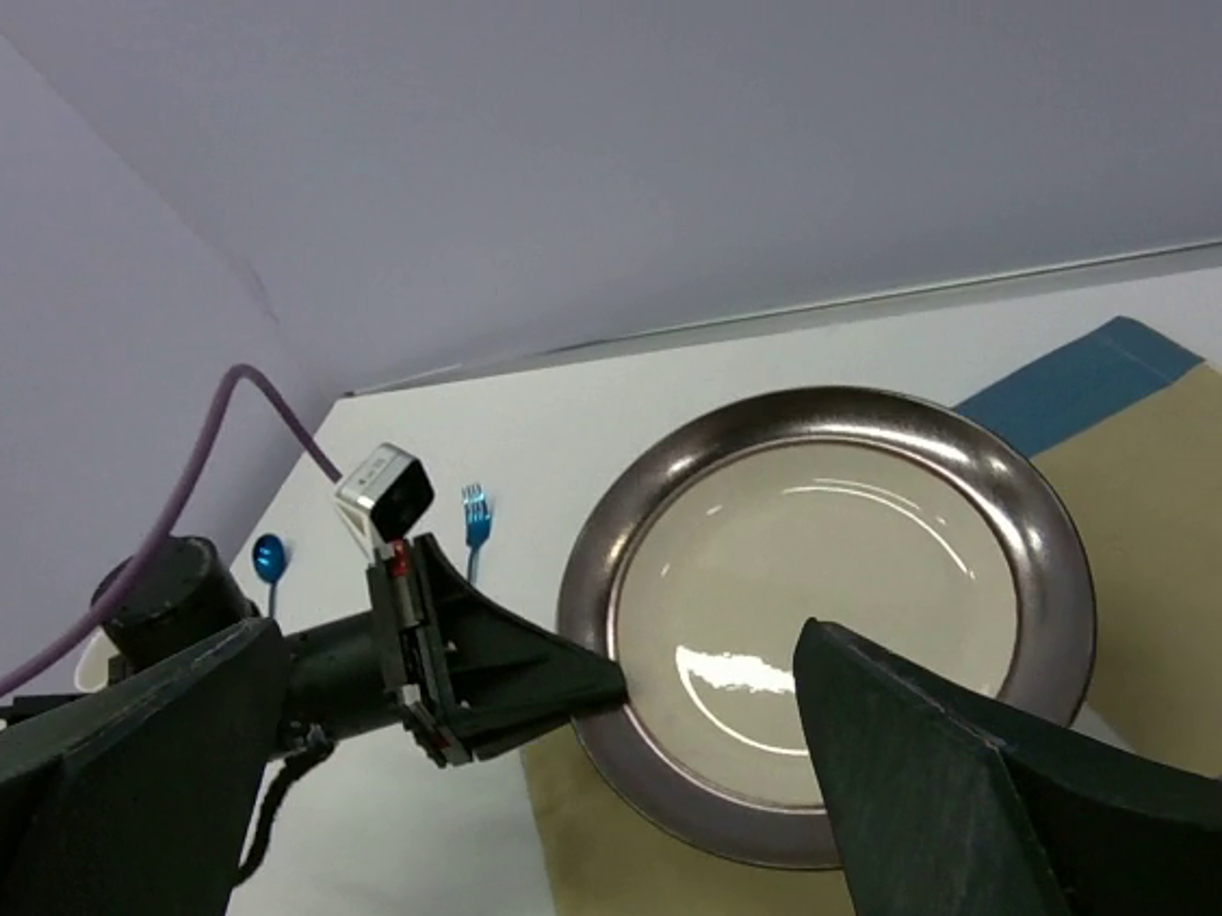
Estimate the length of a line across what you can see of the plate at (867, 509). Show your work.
Real size ≈ 22.2 cm
Opposite edges: (587, 751), (1038, 475)
Size in the image = √((1038 − 587)² + (751 − 475)²) = 529 px
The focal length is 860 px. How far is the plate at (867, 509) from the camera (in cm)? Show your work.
Depth = focal length × real size ÷ size in the image = 860 × 22.2 ÷ 529 = 36.1 cm
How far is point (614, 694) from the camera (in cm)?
38.7
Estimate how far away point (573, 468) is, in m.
0.72
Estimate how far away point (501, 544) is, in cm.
70.7
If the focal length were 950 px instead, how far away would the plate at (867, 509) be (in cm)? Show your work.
Depth = focal length × real size ÷ size in the image = 950 × 22.2 ÷ 529 = 39.9 cm
